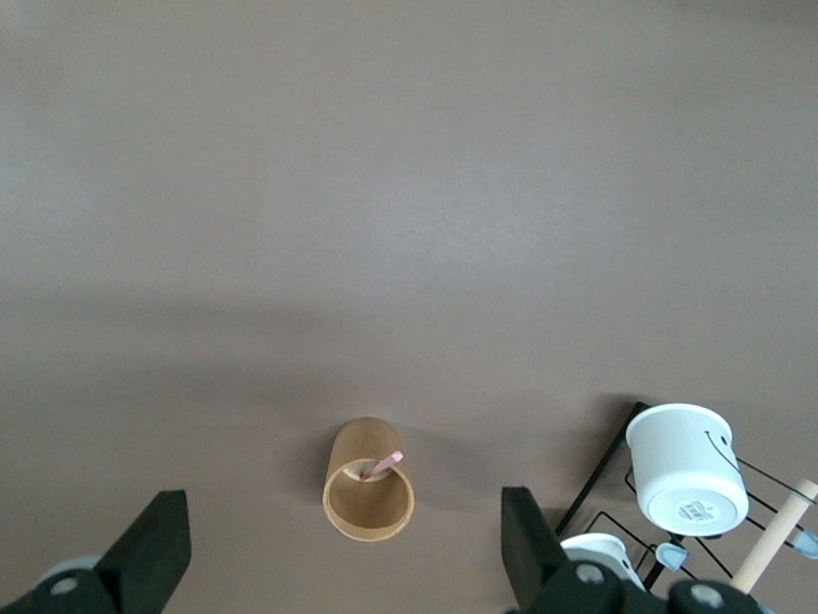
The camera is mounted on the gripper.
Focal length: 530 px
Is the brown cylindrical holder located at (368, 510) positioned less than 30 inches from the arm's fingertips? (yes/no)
yes
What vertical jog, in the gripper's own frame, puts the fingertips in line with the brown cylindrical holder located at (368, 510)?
7.4 inches down
